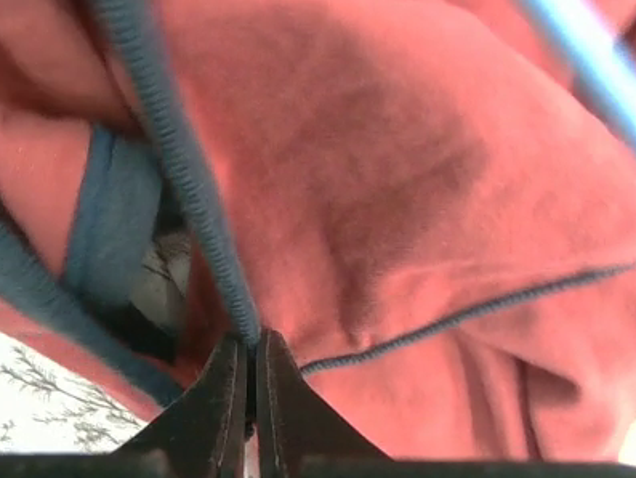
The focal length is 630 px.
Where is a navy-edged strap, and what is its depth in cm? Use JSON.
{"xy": [122, 185], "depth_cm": 12.6}
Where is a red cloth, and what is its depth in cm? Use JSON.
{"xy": [414, 167], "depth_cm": 11.5}
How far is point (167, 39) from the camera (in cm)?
11.5
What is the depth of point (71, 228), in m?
0.120
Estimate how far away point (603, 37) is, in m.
0.119
